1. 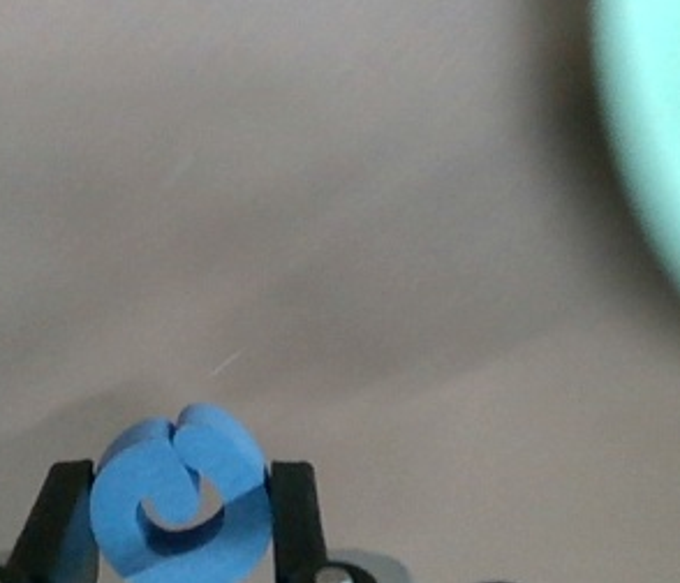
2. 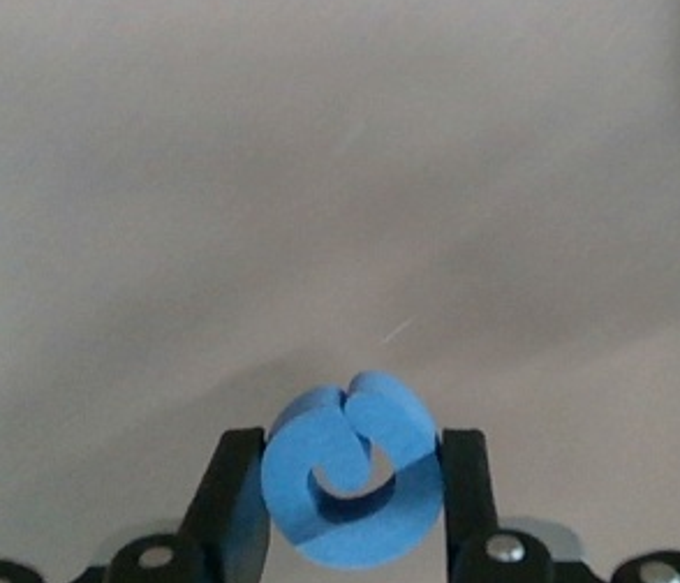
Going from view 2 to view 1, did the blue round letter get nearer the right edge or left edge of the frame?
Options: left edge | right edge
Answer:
left edge
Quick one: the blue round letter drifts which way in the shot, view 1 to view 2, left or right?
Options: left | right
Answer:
right
